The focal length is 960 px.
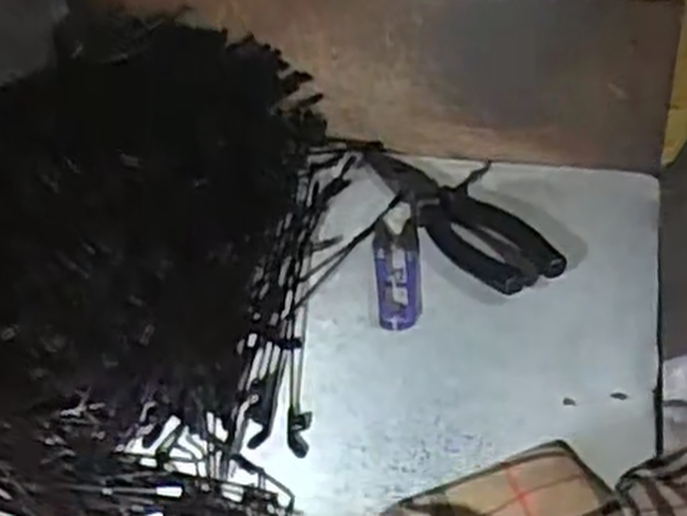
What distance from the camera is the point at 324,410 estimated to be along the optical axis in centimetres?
44.4

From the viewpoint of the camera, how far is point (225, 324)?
48.5cm

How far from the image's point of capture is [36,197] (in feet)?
1.540

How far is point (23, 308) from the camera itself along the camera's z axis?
43.9 centimetres

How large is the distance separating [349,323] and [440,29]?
0.694 ft

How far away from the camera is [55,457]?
0.413 metres

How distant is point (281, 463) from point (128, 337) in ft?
0.309

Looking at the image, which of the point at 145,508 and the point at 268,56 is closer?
the point at 145,508

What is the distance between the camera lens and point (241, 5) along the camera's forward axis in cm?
61.1

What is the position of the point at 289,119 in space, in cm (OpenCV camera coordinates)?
(-3.6, -9.2, 64.2)

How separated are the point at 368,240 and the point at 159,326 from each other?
0.490 ft

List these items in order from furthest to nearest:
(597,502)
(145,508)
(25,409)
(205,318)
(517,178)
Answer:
(517,178) > (205,318) > (25,409) > (145,508) > (597,502)

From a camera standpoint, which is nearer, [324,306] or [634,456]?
[634,456]

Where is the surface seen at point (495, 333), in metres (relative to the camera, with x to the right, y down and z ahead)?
(0.077, 0.038, 0.483)

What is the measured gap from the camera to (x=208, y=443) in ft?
1.411

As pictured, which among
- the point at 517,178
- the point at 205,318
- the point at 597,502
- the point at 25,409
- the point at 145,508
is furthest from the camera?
the point at 517,178

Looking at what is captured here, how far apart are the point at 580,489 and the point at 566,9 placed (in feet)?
1.243

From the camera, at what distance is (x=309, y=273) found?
1.736 ft

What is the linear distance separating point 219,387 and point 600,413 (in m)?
0.175

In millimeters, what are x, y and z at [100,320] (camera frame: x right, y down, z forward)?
(-112, 29, 448)

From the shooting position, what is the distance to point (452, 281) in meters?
0.520

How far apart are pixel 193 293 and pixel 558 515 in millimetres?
251

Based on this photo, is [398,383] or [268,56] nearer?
[398,383]
